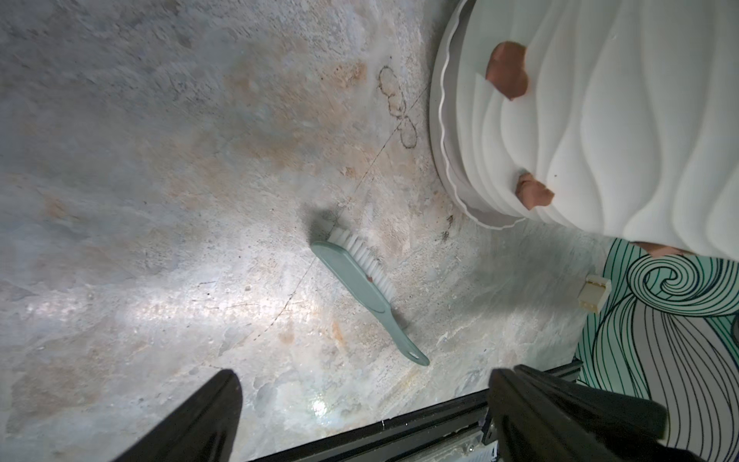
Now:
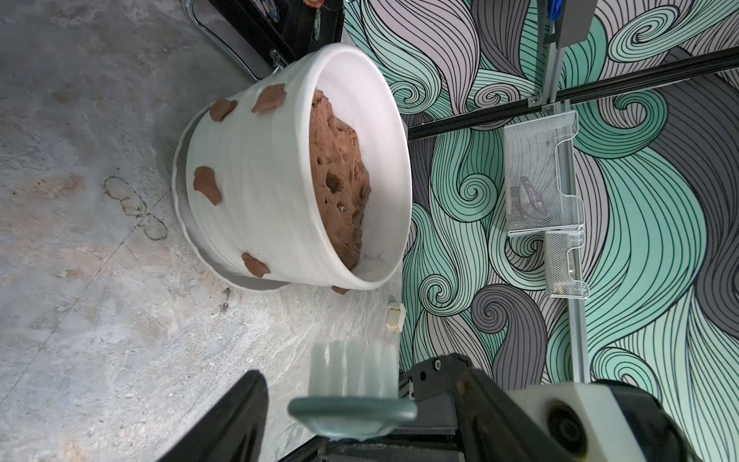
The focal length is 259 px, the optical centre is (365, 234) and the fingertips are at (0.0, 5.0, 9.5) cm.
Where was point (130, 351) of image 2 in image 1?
[376, 259]
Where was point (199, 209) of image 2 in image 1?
[473, 108]
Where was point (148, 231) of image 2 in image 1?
[403, 137]
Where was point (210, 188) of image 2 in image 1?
[510, 74]
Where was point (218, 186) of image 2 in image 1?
[526, 70]
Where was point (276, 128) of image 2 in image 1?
out of view
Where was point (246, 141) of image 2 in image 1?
out of view
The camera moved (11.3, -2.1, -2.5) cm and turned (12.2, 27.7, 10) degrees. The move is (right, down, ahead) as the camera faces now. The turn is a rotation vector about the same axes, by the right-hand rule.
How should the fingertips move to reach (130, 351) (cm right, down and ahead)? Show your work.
Same point in image 1: (376, 259)
Lens distortion: small
With the camera's turn undone = (376, 259) rotated by (-12.2, -27.7, -10) degrees = (251, 333)
Shift in x = 251 - 130 = 121 px
Pixels from centre = 251 - 365 = -114 px
Depth = (focal length * move right - pixels from centre * move ahead) / shift = (259 * 11.3 - (-114) * (-2.5)) / 121 = (2926.7 - 285) / 121 = 2641.7 / 121 = 21.8 cm
Right of the camera ≈ -19.9 cm
Down from the camera ≈ 9.3 cm
From the fingertips = (right, down, depth) - fingertips = (-19.9, 9.3, 21.8) - (0.0, 5.0, 9.5) = (-19.9, 4.3, 12.3) cm
Between the fingers? no
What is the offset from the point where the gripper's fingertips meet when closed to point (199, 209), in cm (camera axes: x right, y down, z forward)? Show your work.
Same point in image 1: (473, 108)
Lens distortion: small
With the camera's turn undone = (473, 108) rotated by (-12.2, -27.7, -10) degrees = (324, 172)
Shift in x = 324 - 199 = 125 px
Pixels from centre = 324 - 365 = -41 px
Depth = (focal length * move right - pixels from centre * move ahead) / shift = (259 * 11.3 - (-41) * (-2.5)) / 125 = (2926.7 - 102.5) / 125 = 2824.2 / 125 = 22.6 cm
Right of the camera ≈ -14.5 cm
Down from the camera ≈ -2.0 cm
From the fingertips = (right, down, depth) - fingertips = (-14.5, -2.0, 22.6) - (0.0, 5.0, 9.5) = (-14.5, -7.0, 13.1) cm
Between the fingers? no
